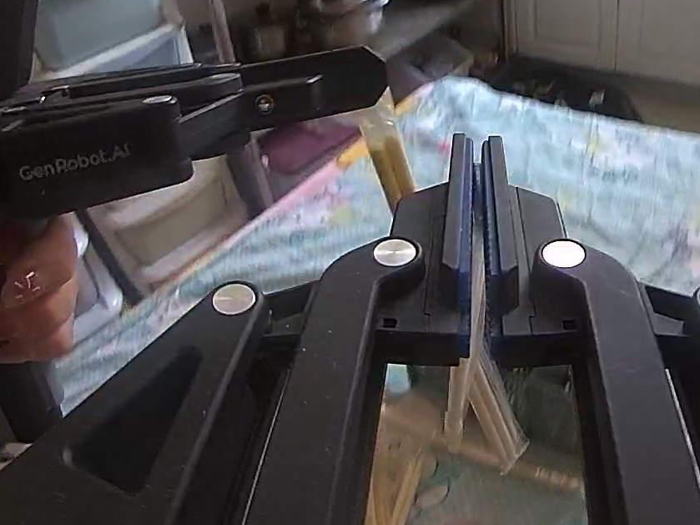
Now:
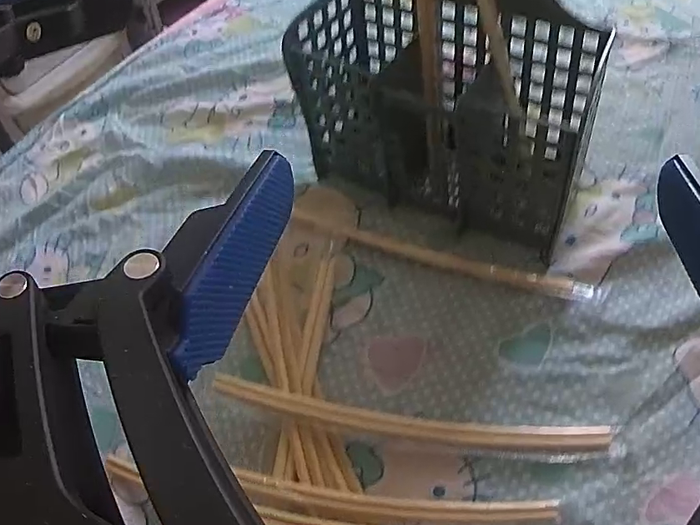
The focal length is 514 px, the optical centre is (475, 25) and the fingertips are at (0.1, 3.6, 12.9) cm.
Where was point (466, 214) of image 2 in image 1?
[530, 428]
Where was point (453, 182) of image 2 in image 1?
[521, 401]
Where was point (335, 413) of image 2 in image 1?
out of view
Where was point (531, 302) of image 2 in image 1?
[571, 501]
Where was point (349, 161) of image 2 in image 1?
[437, 374]
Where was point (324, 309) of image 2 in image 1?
[410, 495]
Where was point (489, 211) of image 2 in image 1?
[548, 426]
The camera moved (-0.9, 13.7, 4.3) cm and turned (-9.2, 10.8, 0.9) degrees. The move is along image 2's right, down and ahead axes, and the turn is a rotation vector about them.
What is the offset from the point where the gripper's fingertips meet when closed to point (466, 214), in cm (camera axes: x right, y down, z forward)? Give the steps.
In image 1: (530, 428)
Lens distortion: too large to triangulate
Depth ≈ 29.7 cm
Right of the camera ≈ -0.5 cm
Down from the camera ≈ 11.5 cm
From the fingertips = (right, down, depth) − fingertips = (-0.5, 11.5, 29.7) − (0.1, 3.6, 12.9) = (-0.6, 7.9, 16.8) cm
Between the fingers? no
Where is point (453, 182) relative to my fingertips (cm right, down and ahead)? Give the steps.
In image 1: (521, 401)
Lens distortion: too large to triangulate
Depth ≈ 28.5 cm
Right of the camera ≈ -1.3 cm
Down from the camera ≈ 9.0 cm
From the fingertips = (right, down, depth) − fingertips = (-1.3, 9.0, 28.5) − (0.1, 3.6, 12.9) = (-1.4, 5.4, 15.6) cm
Between the fingers? no
